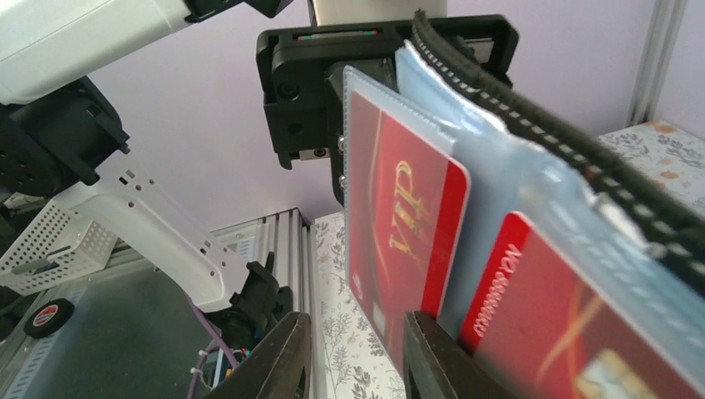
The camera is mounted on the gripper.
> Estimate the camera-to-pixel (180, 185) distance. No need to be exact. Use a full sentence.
Measured from the camera, pixel (180, 185) is 70cm away.
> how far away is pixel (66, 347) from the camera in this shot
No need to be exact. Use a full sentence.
The camera sees pixel (66, 347) at a depth of 63cm.
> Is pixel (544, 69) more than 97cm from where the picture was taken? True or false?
False
